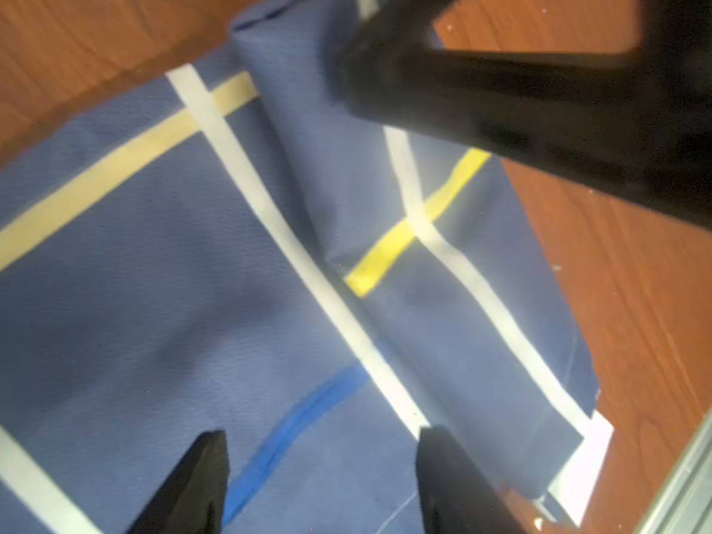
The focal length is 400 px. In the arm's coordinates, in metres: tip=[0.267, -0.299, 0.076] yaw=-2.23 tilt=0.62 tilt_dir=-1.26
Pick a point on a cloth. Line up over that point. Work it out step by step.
Cloth: pixel (272, 269)
Going straight down, the gripper lands at: (269, 356)
Gap right in the image: about 0.001 m
Gap up in the image: about 0.030 m
Image right, in the arm's axes = (cos(yaw), sin(yaw)) = (cos(-2.23), sin(-2.23)) = (-0.612, -0.790)
Image up, in the arm's axes = (-sin(yaw), cos(yaw)) = (0.790, -0.612)
Move = gap right * image right + gap up * image up = 0.001 * (-0.612, -0.790) + 0.030 * (0.790, -0.612) = (0.023, -0.019) m
Target = tip + move = (0.267, -0.299) + (0.023, -0.019) = (0.290, -0.318) m
Distance to move = sqrt(0.023^2 + (-0.019)^2) = 0.030 m
Already lined up (within 0.02 m)? 0.030 >= 0.02, so no
